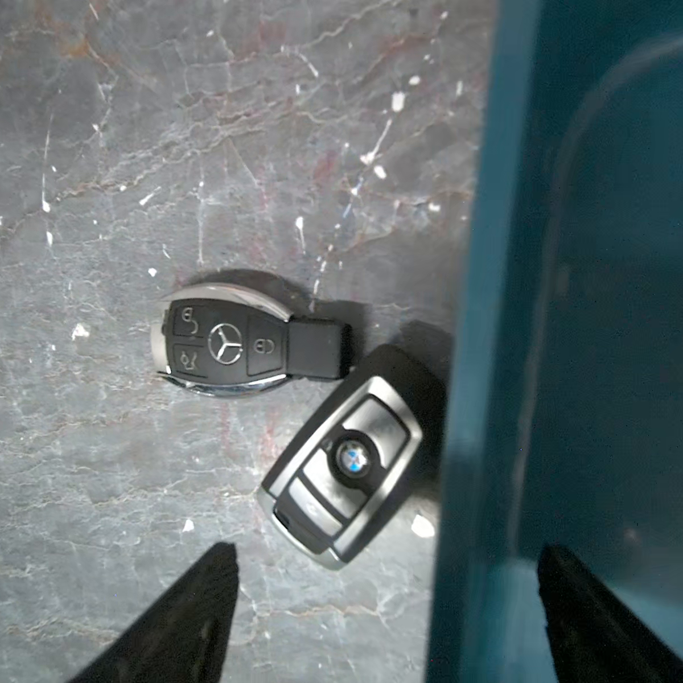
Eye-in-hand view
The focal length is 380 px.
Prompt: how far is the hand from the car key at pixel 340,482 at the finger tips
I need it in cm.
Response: The fingertips are 2.8 cm from the car key at pixel 340,482.

